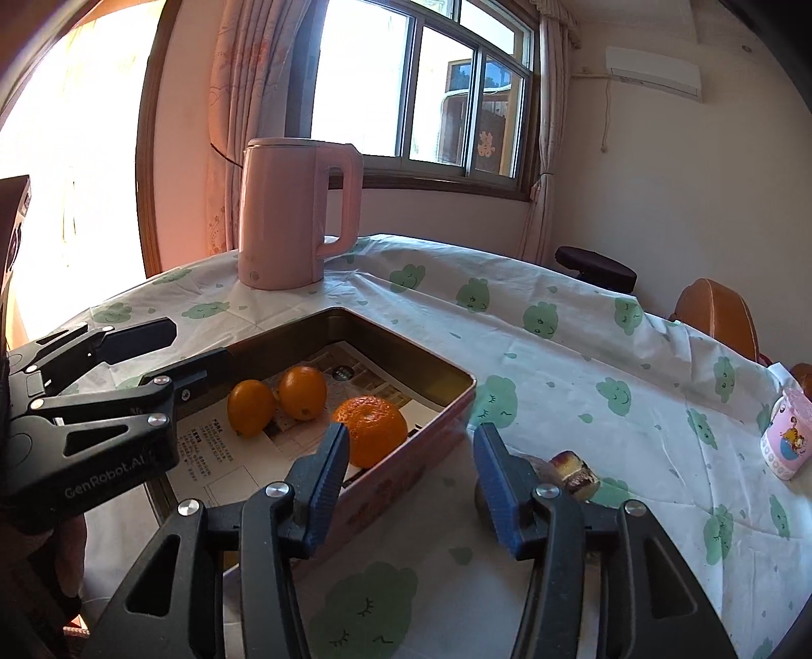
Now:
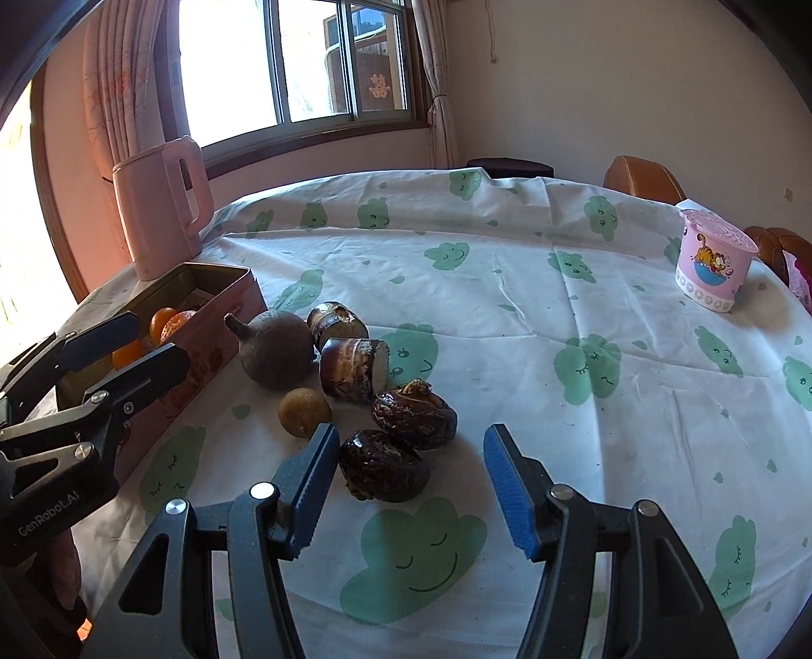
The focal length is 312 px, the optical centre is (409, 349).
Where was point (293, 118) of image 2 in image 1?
[411, 155]
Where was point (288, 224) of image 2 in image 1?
[442, 293]
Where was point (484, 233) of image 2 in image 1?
[637, 375]
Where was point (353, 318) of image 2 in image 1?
[597, 480]
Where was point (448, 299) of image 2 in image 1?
[633, 455]
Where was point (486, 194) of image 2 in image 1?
[646, 335]
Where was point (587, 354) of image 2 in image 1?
[719, 523]
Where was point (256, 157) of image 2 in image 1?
[368, 183]
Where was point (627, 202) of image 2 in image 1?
[742, 366]
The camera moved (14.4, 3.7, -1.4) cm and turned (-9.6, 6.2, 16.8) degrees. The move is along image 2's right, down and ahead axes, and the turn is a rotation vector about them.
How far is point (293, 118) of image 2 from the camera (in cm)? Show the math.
Same point in image 1: (411, 155)
Lens distortion: too large to triangulate
Depth ≈ 117.5 cm
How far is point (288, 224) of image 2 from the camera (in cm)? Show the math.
Same point in image 1: (442, 293)
Lens distortion: too large to triangulate
Depth ≈ 40.4 cm
